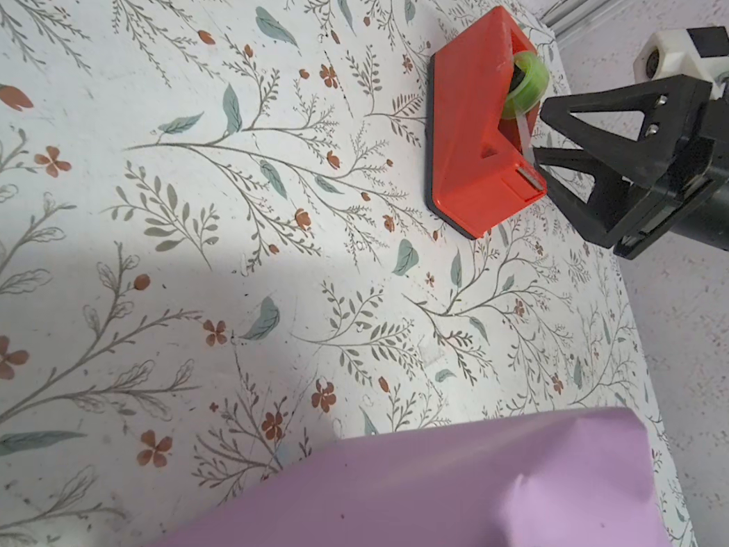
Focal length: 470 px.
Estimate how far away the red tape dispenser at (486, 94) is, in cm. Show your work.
True span ≈ 16.2 cm
Endpoints: (484, 234), (488, 13)
Span in pixels = √((488 − 484)² + (234 − 13)²) = 221 px
Distance = focal length × true span ÷ span in pixels = 470 × 16.2 ÷ 221 = 34.5 cm
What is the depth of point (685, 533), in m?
0.547
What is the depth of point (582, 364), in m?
0.466
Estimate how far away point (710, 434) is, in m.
0.586
